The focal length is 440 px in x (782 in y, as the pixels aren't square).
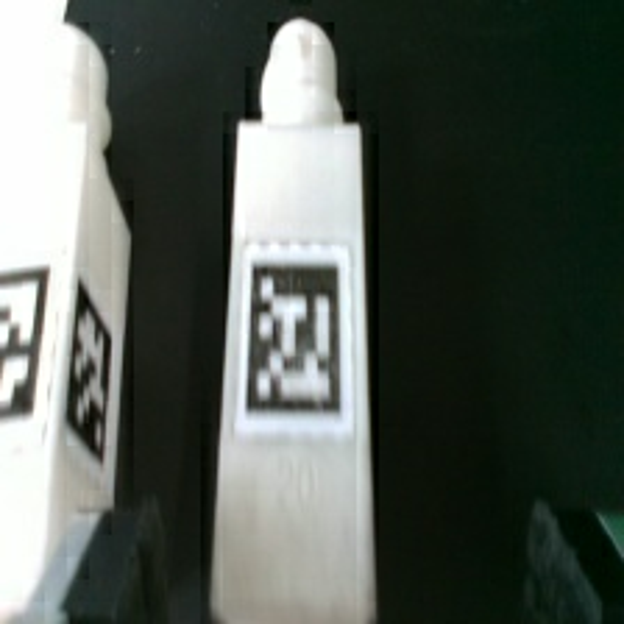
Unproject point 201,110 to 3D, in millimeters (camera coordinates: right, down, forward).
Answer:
(-38, -37, 146)

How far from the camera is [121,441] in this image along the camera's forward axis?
117 millimetres

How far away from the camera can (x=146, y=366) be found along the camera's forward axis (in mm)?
123

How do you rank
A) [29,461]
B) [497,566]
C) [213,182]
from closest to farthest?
1. [29,461]
2. [497,566]
3. [213,182]

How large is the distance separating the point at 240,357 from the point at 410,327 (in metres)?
0.056

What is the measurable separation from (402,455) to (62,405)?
81mm

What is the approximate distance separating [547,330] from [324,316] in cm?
7.3

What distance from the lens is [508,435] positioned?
0.393 feet

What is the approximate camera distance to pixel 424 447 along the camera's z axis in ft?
0.389

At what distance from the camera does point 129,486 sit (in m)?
0.114

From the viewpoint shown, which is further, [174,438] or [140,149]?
[140,149]

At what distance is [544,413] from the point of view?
0.122m

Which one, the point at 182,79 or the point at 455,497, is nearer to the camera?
the point at 455,497

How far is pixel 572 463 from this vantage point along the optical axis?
0.118 metres

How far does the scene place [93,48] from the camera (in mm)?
127

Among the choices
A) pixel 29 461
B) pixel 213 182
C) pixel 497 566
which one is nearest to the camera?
pixel 29 461

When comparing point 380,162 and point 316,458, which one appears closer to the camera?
point 316,458

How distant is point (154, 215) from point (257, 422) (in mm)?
67

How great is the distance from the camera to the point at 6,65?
0.146 metres

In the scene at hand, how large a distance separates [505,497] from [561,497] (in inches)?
0.58

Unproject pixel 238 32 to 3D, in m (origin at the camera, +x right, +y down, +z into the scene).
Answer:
(-0.028, -0.054, 0.155)

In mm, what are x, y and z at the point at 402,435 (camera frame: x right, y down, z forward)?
(23, 20, 119)

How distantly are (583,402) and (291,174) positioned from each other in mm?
89
